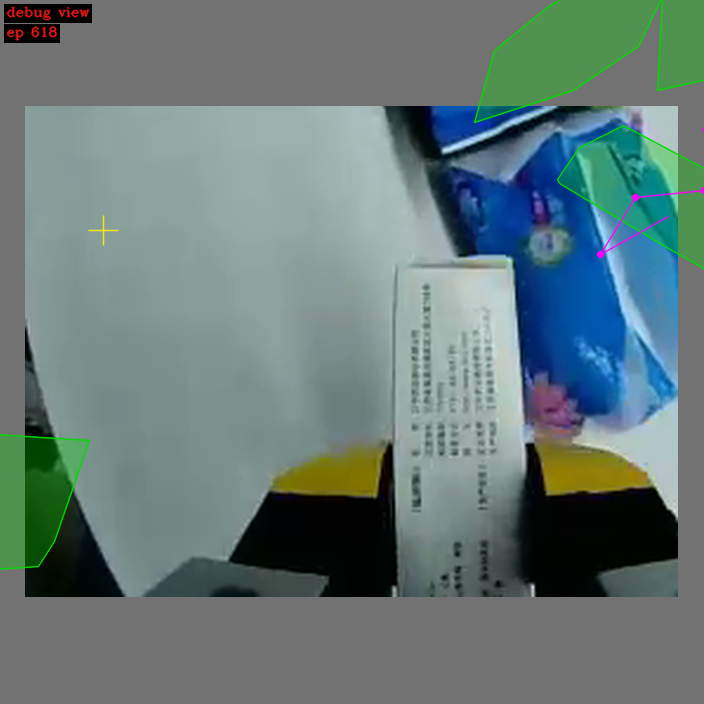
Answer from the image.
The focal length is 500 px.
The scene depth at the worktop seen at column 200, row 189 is 22.8cm.
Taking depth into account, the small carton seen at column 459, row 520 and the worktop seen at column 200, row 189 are 19.7cm apart.
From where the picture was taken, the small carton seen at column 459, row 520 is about 9.7cm away.
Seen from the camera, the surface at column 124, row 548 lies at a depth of 24.1cm.
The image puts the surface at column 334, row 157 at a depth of 22.3cm.
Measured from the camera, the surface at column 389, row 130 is 22.1cm away.
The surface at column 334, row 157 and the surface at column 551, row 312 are 12.5cm apart.
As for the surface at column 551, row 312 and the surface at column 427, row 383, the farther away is the surface at column 551, row 312.
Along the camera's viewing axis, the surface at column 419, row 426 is 10.2cm out.
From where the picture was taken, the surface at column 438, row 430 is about 10.1cm away.
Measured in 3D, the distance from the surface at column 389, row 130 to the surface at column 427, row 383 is 16.2cm.
